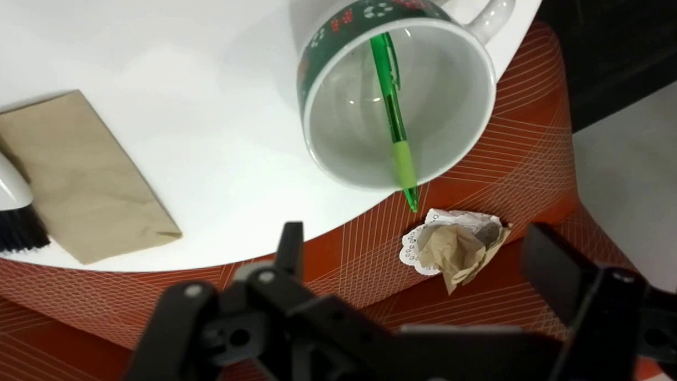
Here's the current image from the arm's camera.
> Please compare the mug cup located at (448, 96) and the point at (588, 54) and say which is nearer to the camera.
The mug cup located at (448, 96)
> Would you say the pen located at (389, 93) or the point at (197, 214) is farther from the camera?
The point at (197, 214)
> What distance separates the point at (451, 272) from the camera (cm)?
Around 94.4 cm
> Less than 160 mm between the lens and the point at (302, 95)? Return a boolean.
False
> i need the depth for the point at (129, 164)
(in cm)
Around 34.3 cm
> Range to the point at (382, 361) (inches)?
Around 3.0 in
